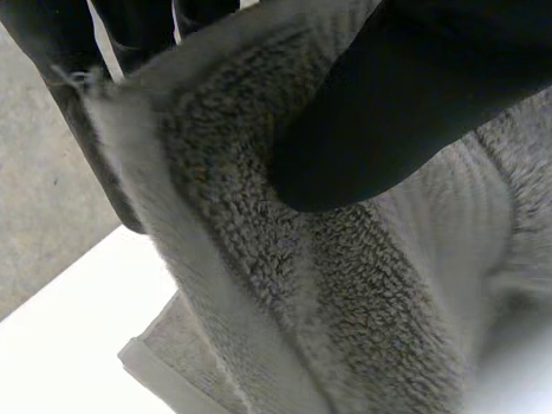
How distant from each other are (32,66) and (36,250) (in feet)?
0.77

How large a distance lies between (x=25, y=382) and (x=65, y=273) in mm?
191

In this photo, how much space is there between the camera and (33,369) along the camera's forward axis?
458mm

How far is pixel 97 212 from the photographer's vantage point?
644mm

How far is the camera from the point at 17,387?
17.49 inches

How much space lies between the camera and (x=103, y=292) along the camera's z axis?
20.72 inches

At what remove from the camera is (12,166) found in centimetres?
58.1

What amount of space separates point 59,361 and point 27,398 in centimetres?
4.2

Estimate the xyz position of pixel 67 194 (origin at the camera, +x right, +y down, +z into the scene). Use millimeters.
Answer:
(-279, -16, 621)

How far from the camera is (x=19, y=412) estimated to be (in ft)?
1.35

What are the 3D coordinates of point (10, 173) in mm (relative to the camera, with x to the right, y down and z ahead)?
(-334, -42, 581)

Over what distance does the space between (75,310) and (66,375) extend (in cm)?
10.7

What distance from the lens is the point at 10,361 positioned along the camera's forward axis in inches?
19.40

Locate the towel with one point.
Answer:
(368, 293)

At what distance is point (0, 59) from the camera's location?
0.56 metres
